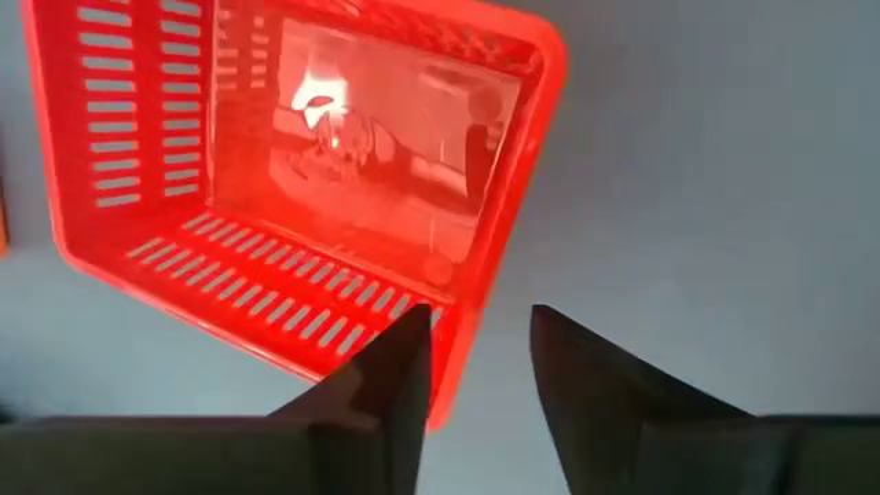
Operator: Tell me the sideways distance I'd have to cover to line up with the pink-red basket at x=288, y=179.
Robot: Left by 3.0 in.
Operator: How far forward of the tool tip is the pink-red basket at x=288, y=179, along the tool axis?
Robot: About 3.5 in.
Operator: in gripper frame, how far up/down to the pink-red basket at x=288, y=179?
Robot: Up by 0.8 in.
